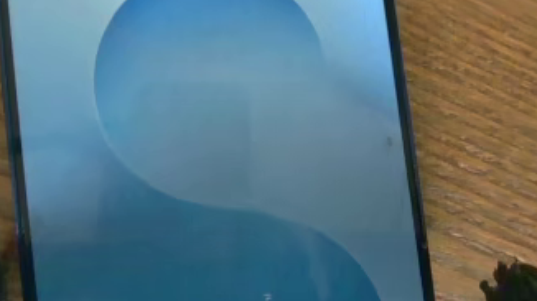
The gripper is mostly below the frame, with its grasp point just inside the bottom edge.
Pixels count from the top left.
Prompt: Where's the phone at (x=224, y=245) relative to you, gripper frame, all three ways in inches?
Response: left 0.2 inches / up 0.1 inches / forward 0.4 inches

